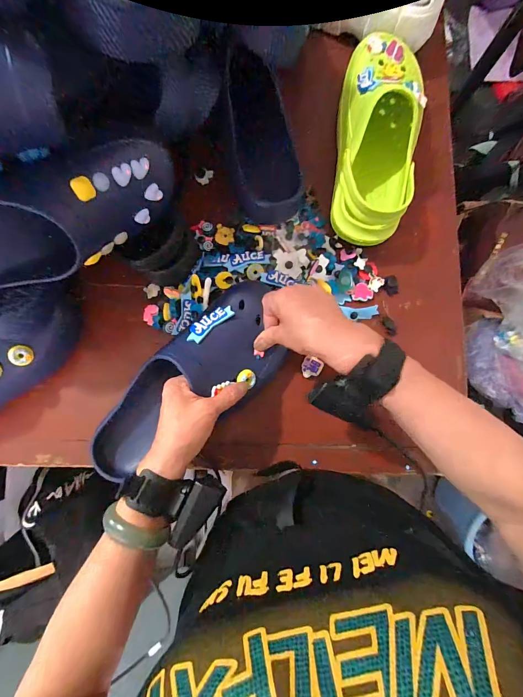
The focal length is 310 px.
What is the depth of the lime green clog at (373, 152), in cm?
41.7
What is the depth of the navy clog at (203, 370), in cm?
36.9
